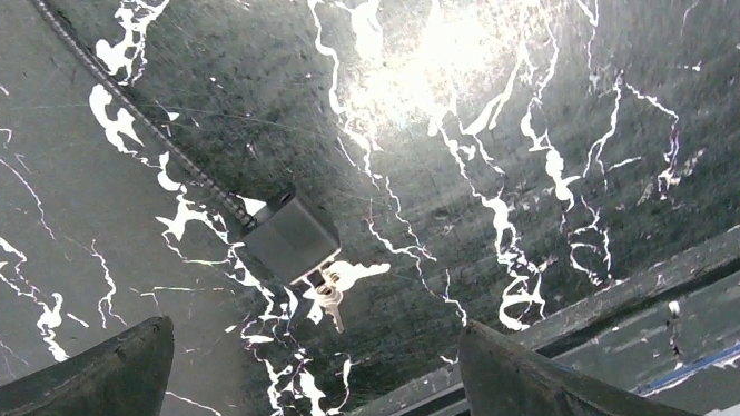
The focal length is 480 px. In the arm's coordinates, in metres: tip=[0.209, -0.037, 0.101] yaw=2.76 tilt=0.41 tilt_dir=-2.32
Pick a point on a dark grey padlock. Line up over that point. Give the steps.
Dark grey padlock: at (292, 238)
Where the gripper would land: (291, 236)
Error right in the picture ≈ 0.000 m
Error up in the picture ≈ -0.001 m
Picture right, in the arm's axes = (cos(yaw), sin(yaw)) = (cos(2.76), sin(2.76)) = (-0.928, 0.372)
Picture up, in the arm's axes = (-sin(yaw), cos(yaw)) = (-0.372, -0.928)
Move = error right × picture right + error up × picture up = 0.000 × (-0.928, 0.372) + (-0.001) × (-0.372, -0.928) = (0.000, 0.001) m
Goal = tip + move = (0.209, -0.037) + (0.000, 0.001) = (0.209, -0.036) m
Distance to move = √(0.000² + 0.001²) = 0.001 m
Lined up to begin with (within 0.02 m)? 0.001 < 0.02, so yes
